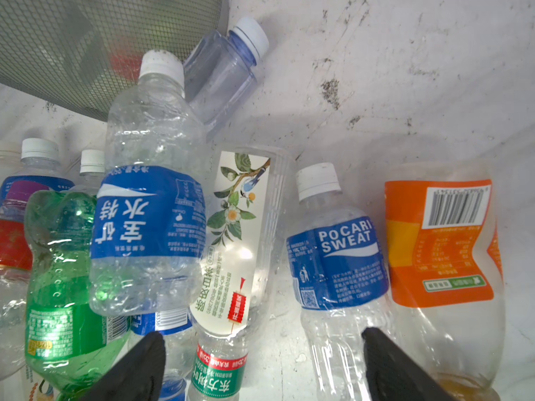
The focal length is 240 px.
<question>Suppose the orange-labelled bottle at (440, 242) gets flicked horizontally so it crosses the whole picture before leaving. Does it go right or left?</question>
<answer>Left</answer>
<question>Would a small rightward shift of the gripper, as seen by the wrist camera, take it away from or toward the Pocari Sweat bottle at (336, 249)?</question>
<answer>Toward</answer>
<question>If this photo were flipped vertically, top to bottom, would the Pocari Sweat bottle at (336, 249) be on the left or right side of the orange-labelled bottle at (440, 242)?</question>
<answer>Left</answer>
